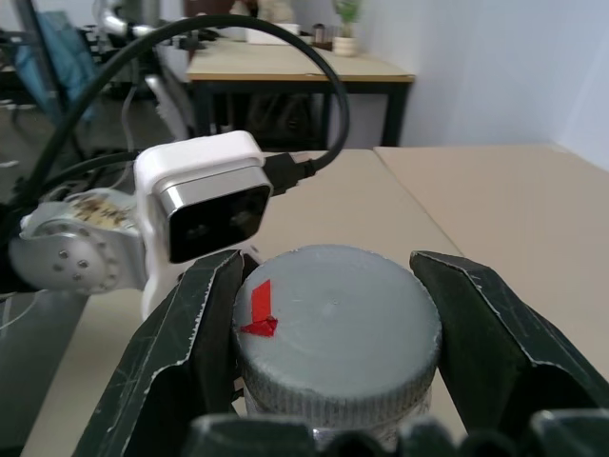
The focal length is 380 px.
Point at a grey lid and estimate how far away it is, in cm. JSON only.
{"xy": [349, 357], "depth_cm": 7.1}
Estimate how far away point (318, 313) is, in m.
0.080
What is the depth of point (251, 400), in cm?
7.9
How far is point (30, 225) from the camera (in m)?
0.208
